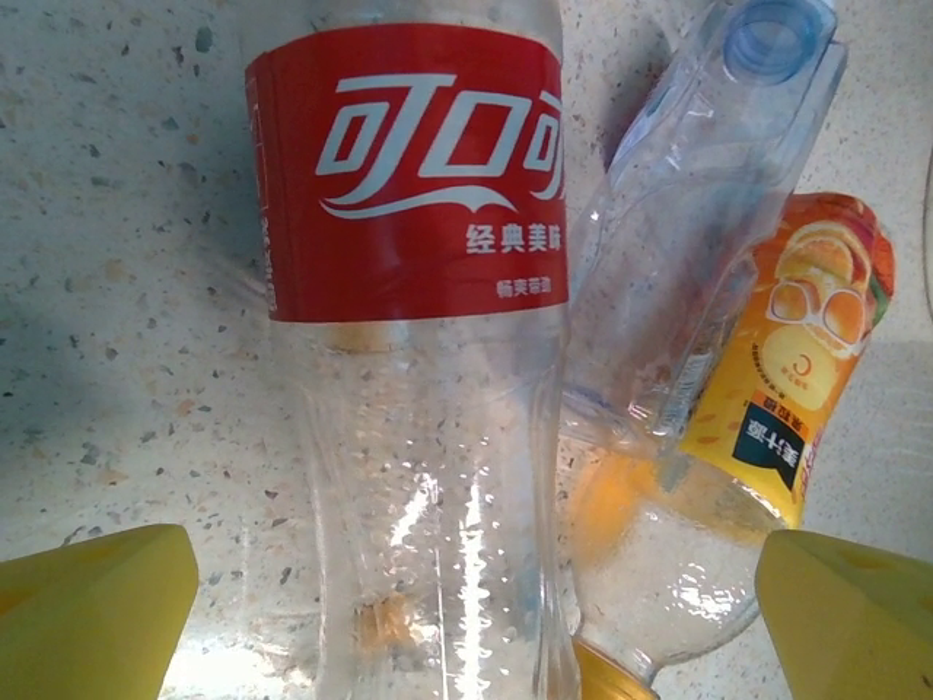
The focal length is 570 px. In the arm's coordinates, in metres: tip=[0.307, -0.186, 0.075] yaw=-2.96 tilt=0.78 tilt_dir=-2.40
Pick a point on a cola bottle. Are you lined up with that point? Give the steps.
Cola bottle: at (406, 117)
Spot straight below the gripper: (313, 468)
Gap right in the image: about -0.009 m (measured in the arm's xy plane; from this camera angle, the point appears right of the landing spot)
Gap up in the image: about 0.070 m
Image right, in the arm's axes = (cos(yaw), sin(yaw)) = (cos(-2.96), sin(-2.96)) = (-0.984, -0.181)
Image up, in the arm's axes = (-sin(yaw), cos(yaw)) = (0.181, -0.984)
Move = gap right * image right + gap up * image up = -0.009 * (-0.984, -0.181) + 0.070 * (0.181, -0.984) = (0.022, -0.067) m
Target = tip + move = (0.307, -0.186) + (0.022, -0.067) = (0.329, -0.253) m
Length of the move = sqrt(0.022^2 + (-0.067)^2) = 0.071 m
Lined up (within 0.02 m)? 0.071 >= 0.02, so no
